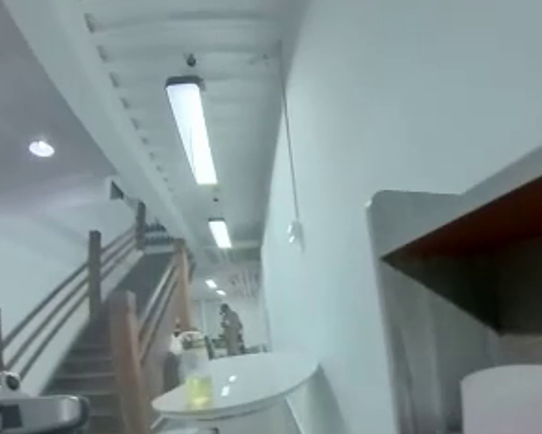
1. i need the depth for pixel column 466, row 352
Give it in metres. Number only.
0.199
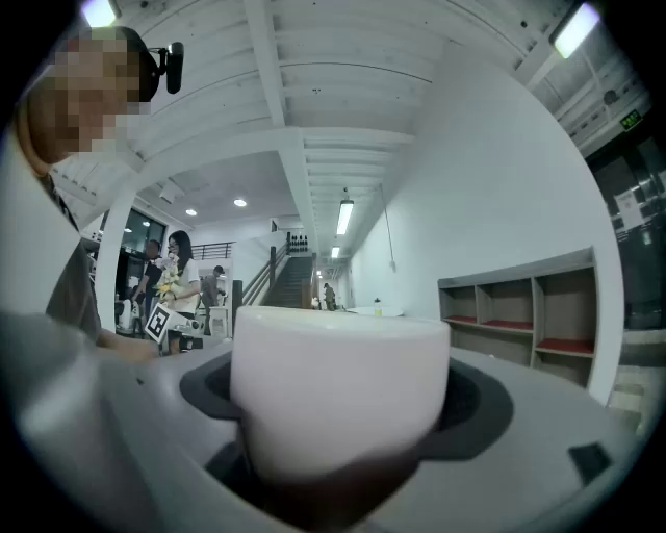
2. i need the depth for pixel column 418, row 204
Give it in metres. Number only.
1.318
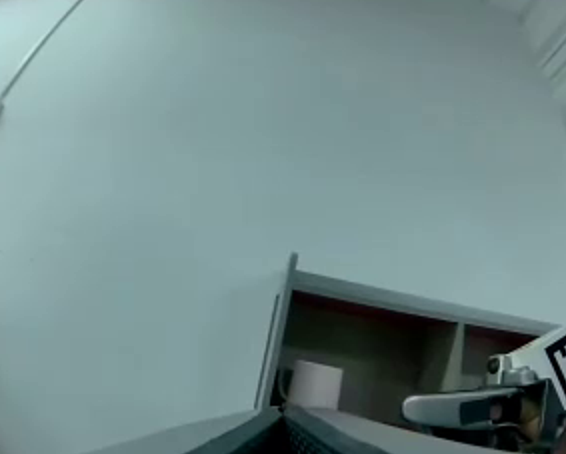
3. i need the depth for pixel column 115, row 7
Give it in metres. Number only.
0.915
